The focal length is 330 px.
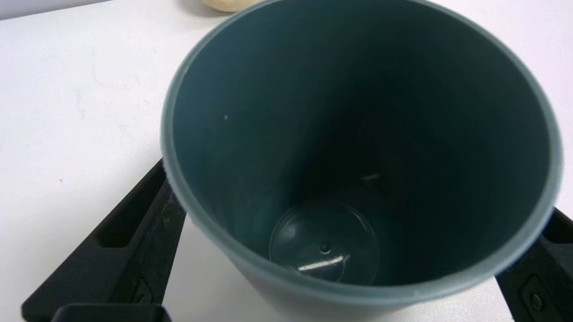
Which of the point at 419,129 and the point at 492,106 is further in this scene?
the point at 419,129

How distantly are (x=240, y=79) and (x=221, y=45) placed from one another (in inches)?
0.49

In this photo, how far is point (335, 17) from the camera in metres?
0.086

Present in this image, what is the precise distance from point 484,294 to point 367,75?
0.114 metres

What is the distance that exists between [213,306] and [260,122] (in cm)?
8.9

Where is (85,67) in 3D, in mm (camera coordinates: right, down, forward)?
(-136, -63, 226)

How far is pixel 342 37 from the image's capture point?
0.297 feet

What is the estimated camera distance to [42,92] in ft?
0.706

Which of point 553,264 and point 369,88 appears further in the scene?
point 369,88

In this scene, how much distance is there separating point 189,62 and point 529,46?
0.251 meters

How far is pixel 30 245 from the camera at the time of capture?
16.3 cm

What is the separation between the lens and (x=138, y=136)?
0.195m

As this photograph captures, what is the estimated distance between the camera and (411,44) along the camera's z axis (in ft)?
0.279

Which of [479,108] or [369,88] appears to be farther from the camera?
[369,88]

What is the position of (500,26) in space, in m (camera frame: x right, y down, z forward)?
(0.156, -0.098, 0.235)

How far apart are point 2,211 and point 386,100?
19.5 cm

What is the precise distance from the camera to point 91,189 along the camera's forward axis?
0.178 m

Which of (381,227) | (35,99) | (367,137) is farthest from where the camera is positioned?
(35,99)

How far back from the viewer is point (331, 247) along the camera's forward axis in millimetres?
151

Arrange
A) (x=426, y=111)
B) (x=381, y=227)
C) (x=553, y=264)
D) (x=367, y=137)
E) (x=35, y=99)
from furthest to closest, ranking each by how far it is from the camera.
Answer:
(x=35, y=99), (x=381, y=227), (x=367, y=137), (x=426, y=111), (x=553, y=264)

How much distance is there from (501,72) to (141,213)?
0.302 ft

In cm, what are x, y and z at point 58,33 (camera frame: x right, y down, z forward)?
(-16.8, -9.4, 24.5)

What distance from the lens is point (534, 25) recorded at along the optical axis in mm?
235
